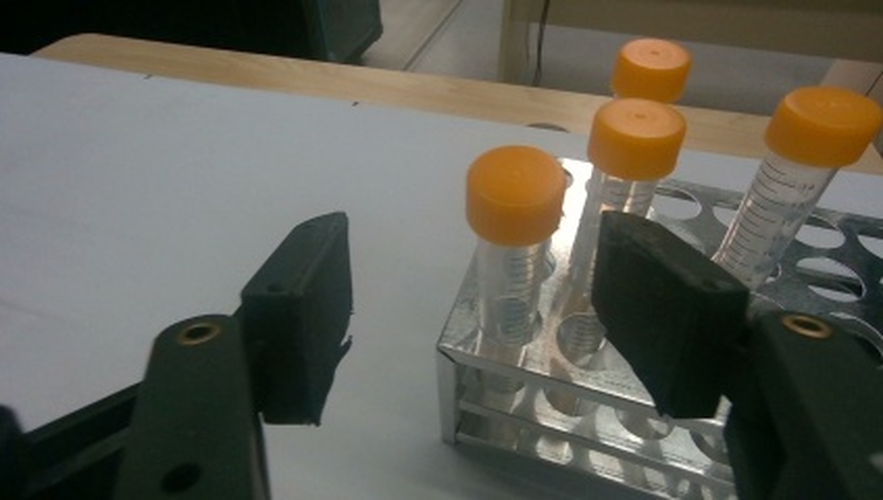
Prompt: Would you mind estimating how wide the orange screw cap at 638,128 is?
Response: 2.0 centimetres.

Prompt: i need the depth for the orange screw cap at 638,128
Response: 10.3 centimetres.

